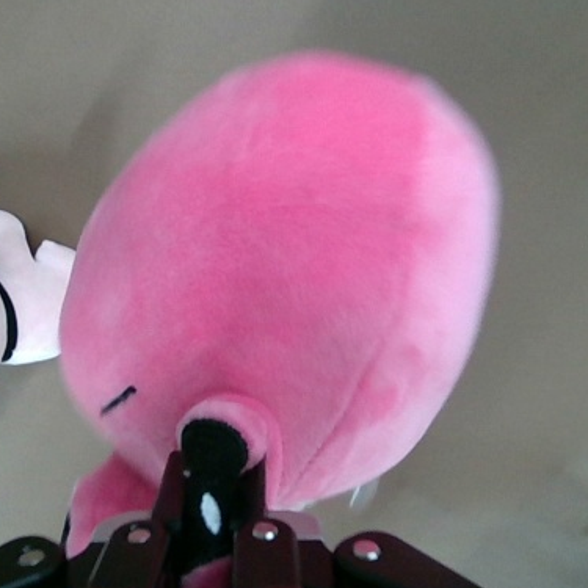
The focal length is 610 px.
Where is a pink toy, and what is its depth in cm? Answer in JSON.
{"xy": [278, 284], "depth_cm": 18.3}
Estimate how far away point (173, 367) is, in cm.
18.0
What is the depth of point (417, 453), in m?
0.559
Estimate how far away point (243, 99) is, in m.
0.214
